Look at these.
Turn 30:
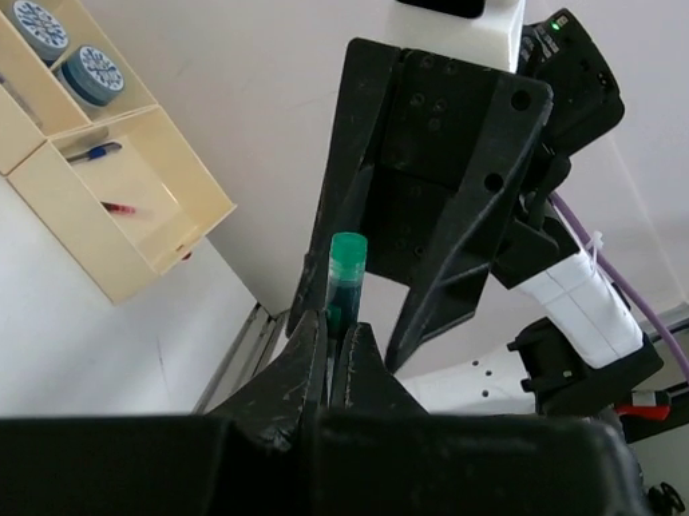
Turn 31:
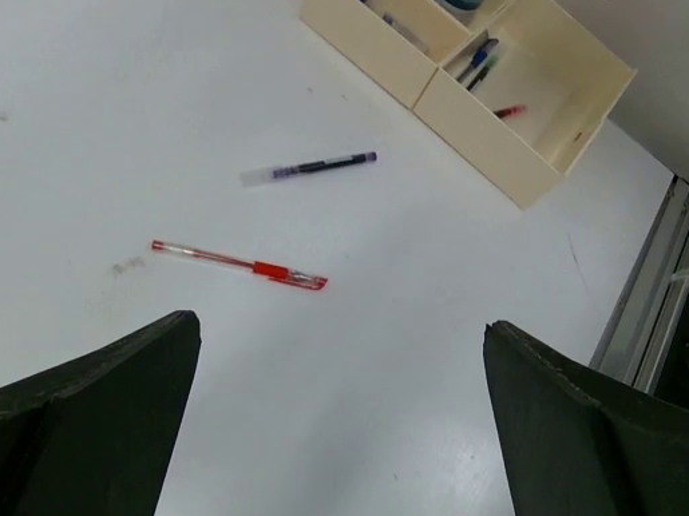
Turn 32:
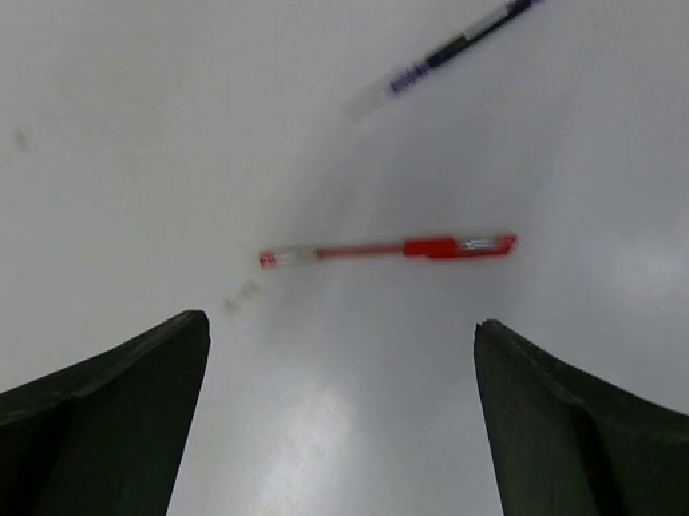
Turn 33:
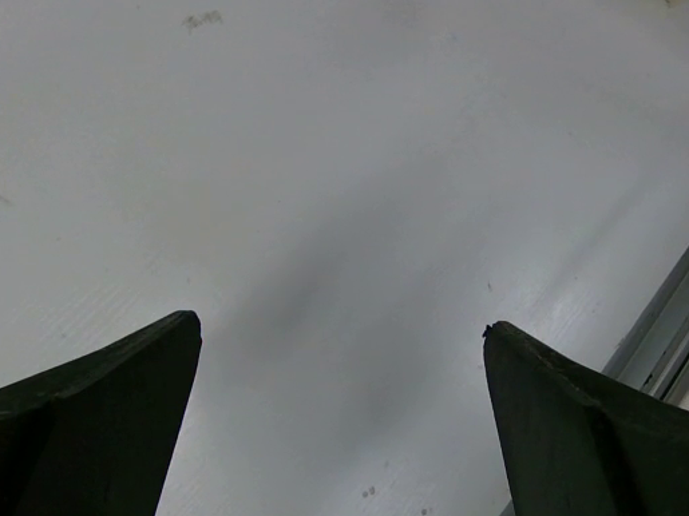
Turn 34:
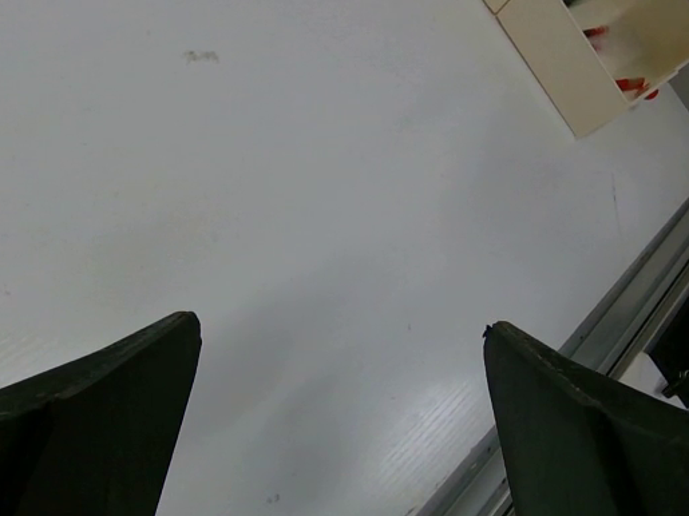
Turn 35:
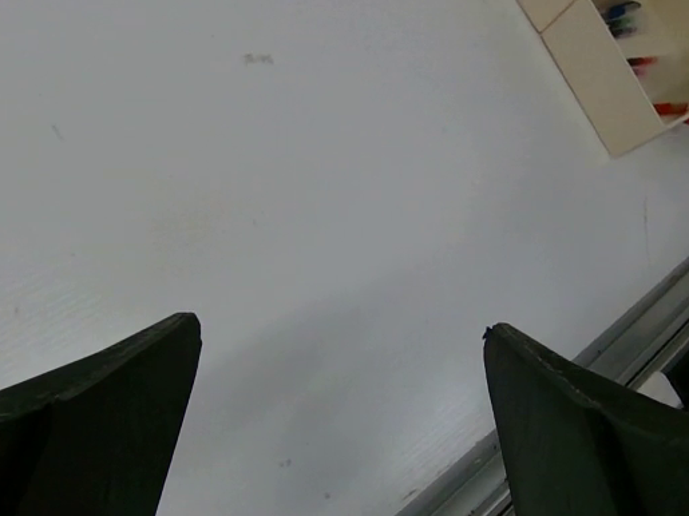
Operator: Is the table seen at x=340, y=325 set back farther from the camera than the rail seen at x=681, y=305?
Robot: No
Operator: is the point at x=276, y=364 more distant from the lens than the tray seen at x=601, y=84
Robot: No
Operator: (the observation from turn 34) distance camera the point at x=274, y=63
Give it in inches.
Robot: About 17.7 inches
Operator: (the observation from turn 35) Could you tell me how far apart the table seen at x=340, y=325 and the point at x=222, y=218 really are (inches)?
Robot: About 5.0 inches
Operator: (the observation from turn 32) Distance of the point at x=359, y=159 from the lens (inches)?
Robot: About 12.3 inches
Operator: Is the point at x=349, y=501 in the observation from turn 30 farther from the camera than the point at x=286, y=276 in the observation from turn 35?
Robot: No
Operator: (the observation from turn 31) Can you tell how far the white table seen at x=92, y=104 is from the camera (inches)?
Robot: About 18.6 inches
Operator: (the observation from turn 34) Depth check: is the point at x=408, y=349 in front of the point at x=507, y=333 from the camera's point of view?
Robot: No
